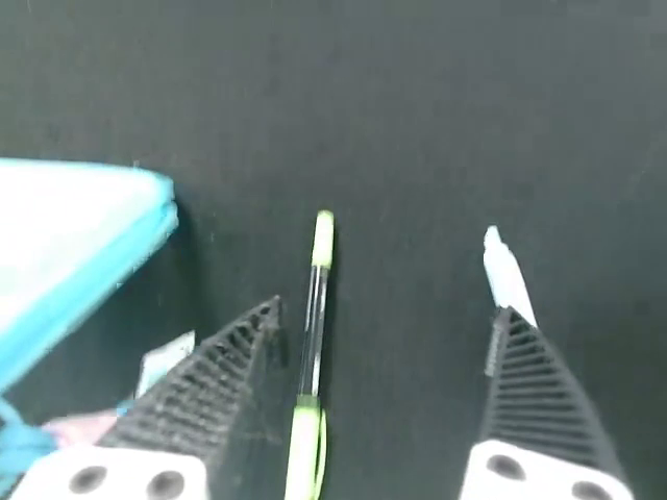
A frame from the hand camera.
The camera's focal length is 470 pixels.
Please tell me the depth of the green pen near [314, 314] as seen from the camera.
(A) 12.4 centimetres
(B) 23.5 centimetres
(B) 23.5 centimetres
Please tell me the depth of pixel [410, 226] as seen from the camera.
(A) 25.8 centimetres
(B) 13.2 centimetres
(A) 25.8 centimetres
Please tell me the depth of pixel [121, 144] as seen from the camera.
(A) 49.6 centimetres
(B) 28.2 centimetres
(C) 16.0 centimetres
(D) 87.2 centimetres
(B) 28.2 centimetres
Please tell me the depth of pixel [423, 219] as seen from the camera.
(A) 13.1 centimetres
(B) 25.9 centimetres
(B) 25.9 centimetres
Please tell me the depth of pixel [456, 301] as seen from the camera.
(A) 24.0 centimetres
(B) 81.9 centimetres
(C) 13.0 centimetres
(D) 44.3 centimetres
(A) 24.0 centimetres
Please tell me the depth of pixel [455, 290] as seen from the camera.
(A) 105.7 centimetres
(B) 50.6 centimetres
(C) 24.2 centimetres
(D) 220.8 centimetres
(C) 24.2 centimetres
How far does the camera sit from pixel [640, 345]?
(A) 8.6 centimetres
(B) 22.9 centimetres
(C) 14.1 centimetres
(B) 22.9 centimetres
How far is pixel [557, 343] from where the picture was taken?
(A) 23.0 centimetres
(B) 11.0 centimetres
(A) 23.0 centimetres
